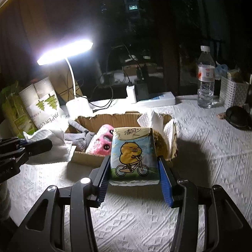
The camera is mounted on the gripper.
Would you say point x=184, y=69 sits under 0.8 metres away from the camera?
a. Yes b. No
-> a
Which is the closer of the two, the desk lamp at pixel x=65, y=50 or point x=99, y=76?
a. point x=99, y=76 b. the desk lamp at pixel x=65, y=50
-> b
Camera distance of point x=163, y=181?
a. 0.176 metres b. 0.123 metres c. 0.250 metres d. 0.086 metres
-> d
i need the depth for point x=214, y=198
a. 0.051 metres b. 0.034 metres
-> a
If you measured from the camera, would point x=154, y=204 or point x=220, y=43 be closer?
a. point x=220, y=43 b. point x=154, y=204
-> b
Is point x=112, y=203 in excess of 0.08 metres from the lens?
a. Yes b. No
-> a
